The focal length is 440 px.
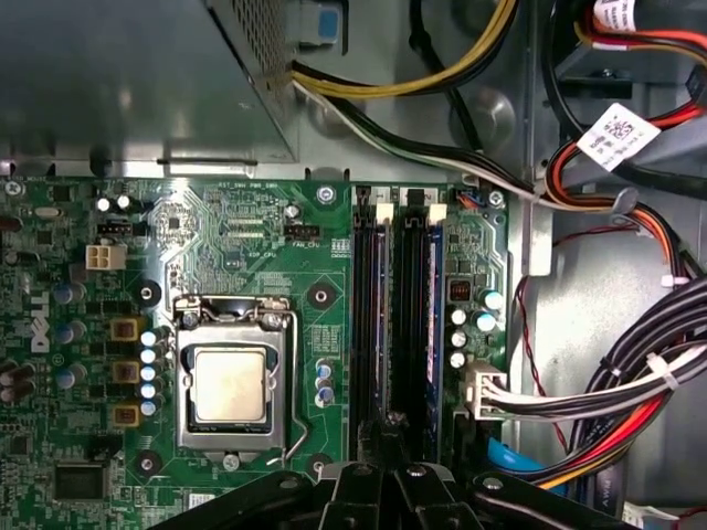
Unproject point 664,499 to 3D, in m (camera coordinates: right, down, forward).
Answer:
(0.153, 0.112, 0.212)

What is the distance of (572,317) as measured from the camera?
205 mm

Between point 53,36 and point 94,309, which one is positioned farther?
point 94,309

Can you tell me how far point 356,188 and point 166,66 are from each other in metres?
0.099

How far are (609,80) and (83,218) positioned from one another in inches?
9.30

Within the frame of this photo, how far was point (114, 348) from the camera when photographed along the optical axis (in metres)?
0.187

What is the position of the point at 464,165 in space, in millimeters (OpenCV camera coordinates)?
(47, -44, 181)

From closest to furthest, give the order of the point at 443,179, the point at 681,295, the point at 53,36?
the point at 53,36
the point at 681,295
the point at 443,179

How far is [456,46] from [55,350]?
0.732ft

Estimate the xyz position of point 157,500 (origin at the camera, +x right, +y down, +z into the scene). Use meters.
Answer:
(-0.086, 0.101, 0.191)

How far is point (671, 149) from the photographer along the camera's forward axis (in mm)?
109

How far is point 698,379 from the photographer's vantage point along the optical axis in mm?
211

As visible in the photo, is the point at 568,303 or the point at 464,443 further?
the point at 568,303

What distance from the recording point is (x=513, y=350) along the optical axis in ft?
0.647

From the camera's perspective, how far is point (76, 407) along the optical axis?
7.46 inches

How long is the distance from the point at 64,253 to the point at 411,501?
0.576ft

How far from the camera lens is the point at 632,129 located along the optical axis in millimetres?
110

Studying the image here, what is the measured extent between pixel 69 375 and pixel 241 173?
0.111 metres

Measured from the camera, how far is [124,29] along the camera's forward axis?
0.078m

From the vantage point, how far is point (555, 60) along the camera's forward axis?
18.7cm

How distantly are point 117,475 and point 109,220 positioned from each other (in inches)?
4.40

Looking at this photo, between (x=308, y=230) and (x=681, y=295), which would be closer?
(x=681, y=295)

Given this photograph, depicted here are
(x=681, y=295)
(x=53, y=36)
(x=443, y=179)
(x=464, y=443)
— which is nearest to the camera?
(x=53, y=36)
